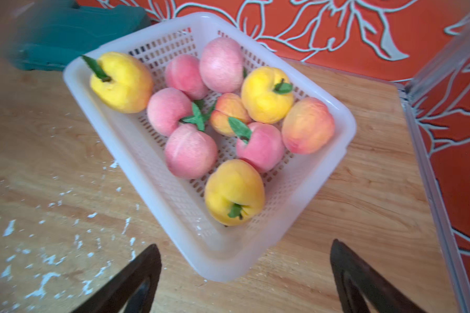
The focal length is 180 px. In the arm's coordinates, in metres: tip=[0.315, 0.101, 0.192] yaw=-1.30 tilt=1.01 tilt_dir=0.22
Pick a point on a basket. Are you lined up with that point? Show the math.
Basket: pixel (205, 241)
Spot straight below the gripper: (240, 258)
Error right in the image ≈ -0.035 m
Error up in the image ≈ 0.014 m
Image right, in the arm's axes = (cos(yaw), sin(yaw)) = (cos(-1.30), sin(-1.30)) = (0.267, -0.964)
Image up, in the arm's axes = (-sin(yaw), cos(yaw)) = (0.964, 0.267)
Move = error right × image right + error up × image up = -0.035 × (0.267, -0.964) + 0.014 × (0.964, 0.267) = (0.004, 0.037) m
Target = tip + move = (0.315, 0.101) + (0.004, 0.037) = (0.319, 0.138) m
Length of the move = √(0.004² + 0.037²) = 0.037 m
Lined up (within 0.02 m)? 0.037 ≥ 0.02, so no
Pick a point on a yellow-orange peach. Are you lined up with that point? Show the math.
Yellow-orange peach: pixel (308, 130)
Spot straight below the gripper: (240, 258)
Error right in the image ≈ 0.085 m
Error up in the image ≈ 0.136 m
Image right, in the arm's axes = (cos(yaw), sin(yaw)) = (cos(-1.30), sin(-1.30)) = (0.267, -0.964)
Image up, in the arm's axes = (-sin(yaw), cos(yaw)) = (0.964, 0.267)
Move = error right × image right + error up × image up = 0.085 × (0.267, -0.964) + 0.136 × (0.964, 0.267) = (0.154, -0.046) m
Target = tip + move = (0.315, 0.101) + (0.154, -0.046) = (0.469, 0.055) m
Length of the move = √(0.154² + (-0.046)²) = 0.161 m
Lined up (within 0.02 m)? 0.161 ≥ 0.02, so no
